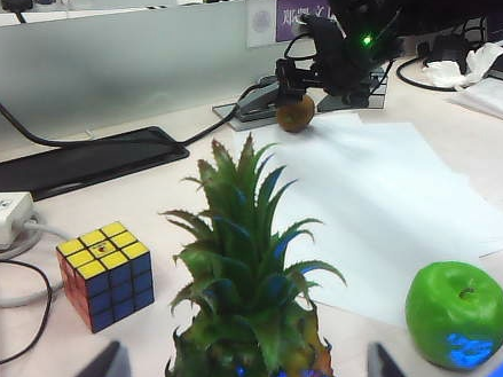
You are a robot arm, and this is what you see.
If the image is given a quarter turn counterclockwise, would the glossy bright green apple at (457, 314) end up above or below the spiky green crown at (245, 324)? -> Above.
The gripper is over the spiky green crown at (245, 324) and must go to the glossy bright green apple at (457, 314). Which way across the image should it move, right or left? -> Right.
